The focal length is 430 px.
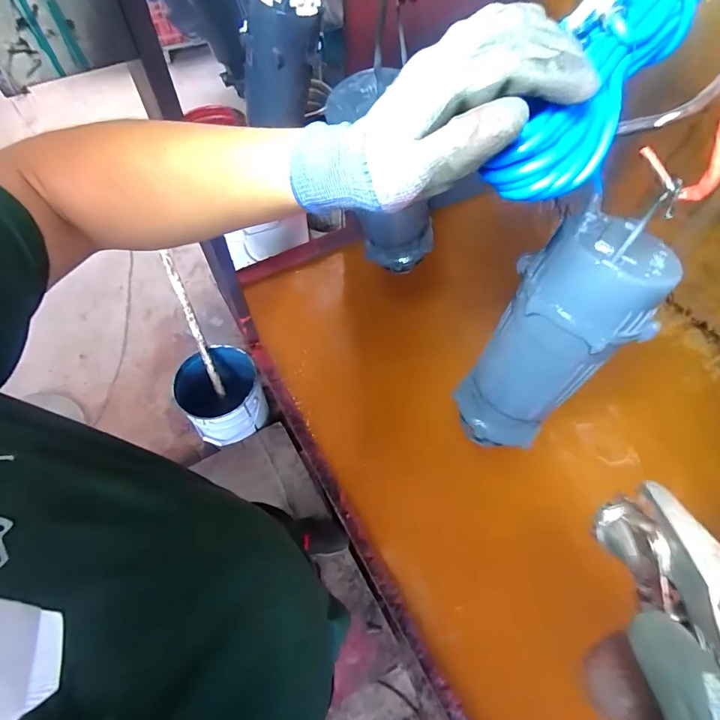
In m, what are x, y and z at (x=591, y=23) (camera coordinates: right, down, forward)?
(0.155, -0.226, 0.286)

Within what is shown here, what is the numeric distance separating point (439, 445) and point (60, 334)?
5.607ft

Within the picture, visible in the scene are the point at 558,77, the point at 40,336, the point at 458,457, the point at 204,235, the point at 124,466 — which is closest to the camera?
the point at 558,77

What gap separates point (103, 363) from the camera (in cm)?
186.4

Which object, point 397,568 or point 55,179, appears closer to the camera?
point 55,179

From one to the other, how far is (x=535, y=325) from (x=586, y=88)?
0.307m

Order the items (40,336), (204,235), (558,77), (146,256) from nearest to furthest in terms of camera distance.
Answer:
(558,77) < (204,235) < (40,336) < (146,256)

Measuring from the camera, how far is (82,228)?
1.158ft

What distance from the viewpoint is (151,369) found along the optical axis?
6.209 feet

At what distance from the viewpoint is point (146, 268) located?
2.101 m

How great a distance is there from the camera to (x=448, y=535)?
3.920 ft

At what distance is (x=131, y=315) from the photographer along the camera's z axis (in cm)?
200.4

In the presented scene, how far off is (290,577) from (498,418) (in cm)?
38.6

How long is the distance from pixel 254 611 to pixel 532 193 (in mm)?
371

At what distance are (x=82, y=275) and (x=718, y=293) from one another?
8.014 ft

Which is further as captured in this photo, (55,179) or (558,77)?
(55,179)

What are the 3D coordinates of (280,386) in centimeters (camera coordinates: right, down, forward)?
(-23.1, 7.8, 124.5)

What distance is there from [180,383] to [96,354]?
651 mm

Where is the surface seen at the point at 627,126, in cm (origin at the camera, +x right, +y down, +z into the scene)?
(17.1, -14.9, 27.3)

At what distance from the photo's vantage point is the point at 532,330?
51.6 cm

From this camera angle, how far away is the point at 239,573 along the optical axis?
351 mm

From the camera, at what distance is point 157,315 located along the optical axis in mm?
2019

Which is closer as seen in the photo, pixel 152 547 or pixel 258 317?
pixel 152 547
